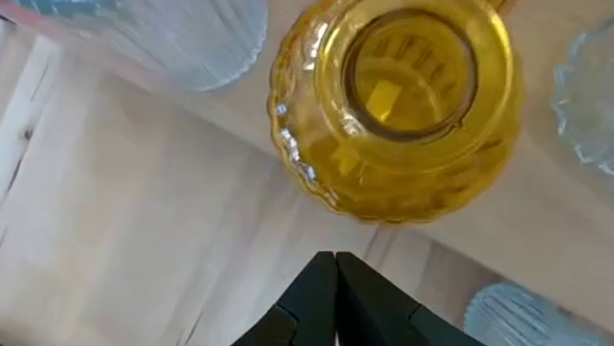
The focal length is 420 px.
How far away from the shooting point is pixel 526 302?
207 mm

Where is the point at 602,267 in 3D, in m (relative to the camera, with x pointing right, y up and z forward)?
(0.120, -0.038, 0.168)

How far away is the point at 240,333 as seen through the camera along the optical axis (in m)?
0.223

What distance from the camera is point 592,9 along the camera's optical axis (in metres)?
0.170

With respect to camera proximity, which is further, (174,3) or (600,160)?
(600,160)

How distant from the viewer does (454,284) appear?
216mm

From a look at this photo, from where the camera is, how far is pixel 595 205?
0.168 meters

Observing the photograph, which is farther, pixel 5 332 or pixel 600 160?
pixel 5 332

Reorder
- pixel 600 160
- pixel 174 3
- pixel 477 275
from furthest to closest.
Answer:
pixel 477 275
pixel 600 160
pixel 174 3

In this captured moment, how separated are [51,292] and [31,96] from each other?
0.358 ft

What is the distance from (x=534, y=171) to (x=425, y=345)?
0.447ft

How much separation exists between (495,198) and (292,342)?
0.453 feet

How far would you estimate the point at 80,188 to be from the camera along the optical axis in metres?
0.228

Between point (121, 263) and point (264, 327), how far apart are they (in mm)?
190

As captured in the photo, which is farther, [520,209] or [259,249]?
[259,249]

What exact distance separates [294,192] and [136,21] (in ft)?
0.431

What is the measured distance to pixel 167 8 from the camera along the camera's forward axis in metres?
0.107

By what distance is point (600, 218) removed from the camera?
0.551ft

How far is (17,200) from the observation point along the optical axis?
0.754ft

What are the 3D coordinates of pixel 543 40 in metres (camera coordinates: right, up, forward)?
(0.094, 0.052, 0.170)

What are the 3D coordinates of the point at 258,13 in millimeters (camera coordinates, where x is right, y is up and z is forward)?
(-19, 62, 166)

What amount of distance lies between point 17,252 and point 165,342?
9.8cm

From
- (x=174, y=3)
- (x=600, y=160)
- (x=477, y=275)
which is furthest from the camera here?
(x=477, y=275)
